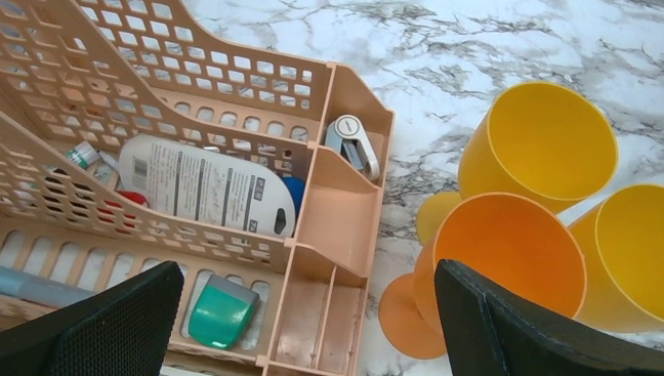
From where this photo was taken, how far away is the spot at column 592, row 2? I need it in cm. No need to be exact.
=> 58
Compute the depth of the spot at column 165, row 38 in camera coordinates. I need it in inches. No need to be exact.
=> 15
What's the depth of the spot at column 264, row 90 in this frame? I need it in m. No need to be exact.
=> 0.42
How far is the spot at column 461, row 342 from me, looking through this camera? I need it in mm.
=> 122
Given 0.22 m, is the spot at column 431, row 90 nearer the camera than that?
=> No.
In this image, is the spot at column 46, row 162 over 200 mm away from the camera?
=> Yes.
